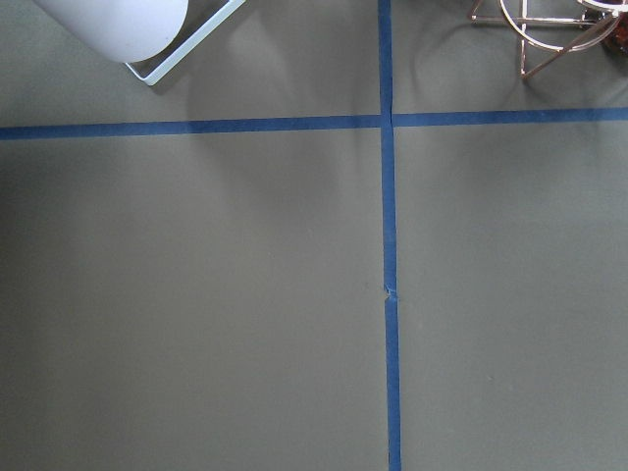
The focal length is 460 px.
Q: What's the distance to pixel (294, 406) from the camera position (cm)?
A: About 36.3 cm.
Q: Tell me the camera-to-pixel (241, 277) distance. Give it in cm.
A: About 36.0 cm.
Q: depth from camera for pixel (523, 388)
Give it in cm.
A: About 35.9 cm.
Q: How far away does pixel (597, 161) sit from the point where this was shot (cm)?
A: About 35.1 cm.
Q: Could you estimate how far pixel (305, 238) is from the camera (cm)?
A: About 35.8 cm.
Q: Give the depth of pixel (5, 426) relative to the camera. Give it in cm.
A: About 36.9 cm.
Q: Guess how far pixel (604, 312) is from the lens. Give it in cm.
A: About 35.5 cm.
